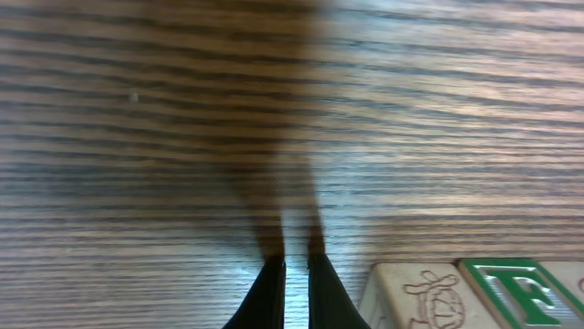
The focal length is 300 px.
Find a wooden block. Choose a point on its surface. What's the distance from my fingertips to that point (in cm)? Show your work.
Where the fingertips would meet: pixel (290, 270), depth ≈ 9.5 cm
Wooden block: pixel (421, 292), depth ≈ 8.9 cm
Ahead = object depth − fingertip depth = 8.9 − 9.5 = -0.6 cm
Right of the fingertips ≈ 4.0 cm
Down from the fingertips ≈ 0.5 cm
Straight-line distance = √(ahead² + right² + down²) = √((-0.6)² + 4.0² + 0.5²) = 4.1 cm
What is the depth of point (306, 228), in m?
0.089
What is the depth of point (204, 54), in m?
0.064
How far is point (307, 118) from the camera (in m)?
0.073
